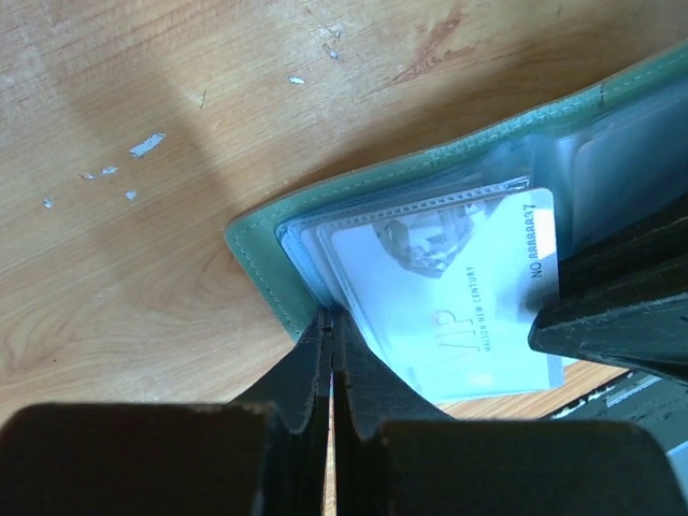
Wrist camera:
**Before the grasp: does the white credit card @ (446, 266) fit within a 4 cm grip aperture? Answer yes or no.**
No

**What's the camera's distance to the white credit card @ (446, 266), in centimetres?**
~12.4 cm

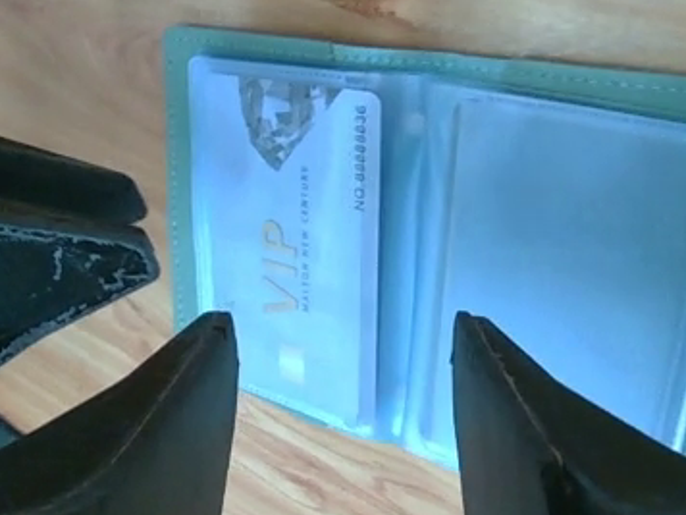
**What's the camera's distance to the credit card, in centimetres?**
~20.7 cm

